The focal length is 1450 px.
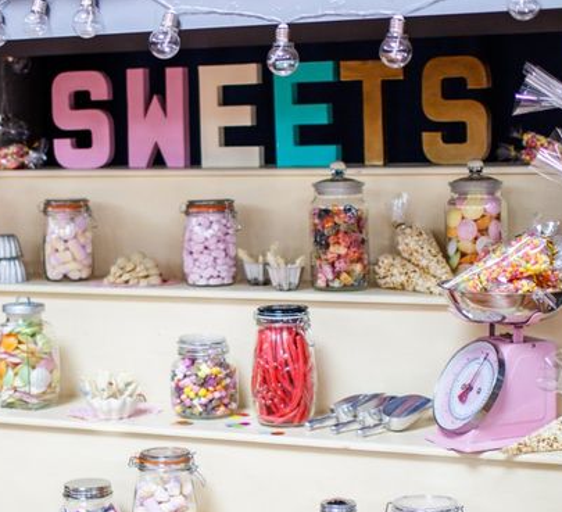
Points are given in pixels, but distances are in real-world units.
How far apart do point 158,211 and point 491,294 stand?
1.02 meters

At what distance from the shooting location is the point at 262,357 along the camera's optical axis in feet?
10.1

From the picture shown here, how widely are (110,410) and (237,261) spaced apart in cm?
51

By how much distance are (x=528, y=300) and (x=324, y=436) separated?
1.71 feet

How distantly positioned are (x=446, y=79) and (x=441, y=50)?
0.75m

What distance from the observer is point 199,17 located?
2.75 m

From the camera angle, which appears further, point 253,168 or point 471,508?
point 253,168

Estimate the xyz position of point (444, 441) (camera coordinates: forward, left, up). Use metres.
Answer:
(2.90, -0.32, -0.36)

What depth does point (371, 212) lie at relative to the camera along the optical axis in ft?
10.7

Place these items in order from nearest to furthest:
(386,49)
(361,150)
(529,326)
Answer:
(386,49) < (529,326) < (361,150)

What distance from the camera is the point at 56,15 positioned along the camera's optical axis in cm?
287

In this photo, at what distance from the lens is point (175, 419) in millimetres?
3207

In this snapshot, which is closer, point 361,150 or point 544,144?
point 544,144

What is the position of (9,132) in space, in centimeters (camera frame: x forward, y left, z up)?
(393, 74, 34)

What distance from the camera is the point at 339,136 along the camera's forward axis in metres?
3.59

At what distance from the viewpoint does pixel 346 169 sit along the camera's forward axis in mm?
3238

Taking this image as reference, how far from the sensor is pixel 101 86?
3710mm

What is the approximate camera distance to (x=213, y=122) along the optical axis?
3547mm

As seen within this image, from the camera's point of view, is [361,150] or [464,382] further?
[361,150]

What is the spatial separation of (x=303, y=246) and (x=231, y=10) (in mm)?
799

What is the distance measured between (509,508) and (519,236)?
542 millimetres

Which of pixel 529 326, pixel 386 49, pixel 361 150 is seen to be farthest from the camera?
pixel 361 150

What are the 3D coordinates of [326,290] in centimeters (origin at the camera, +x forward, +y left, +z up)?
(317, -10, -8)
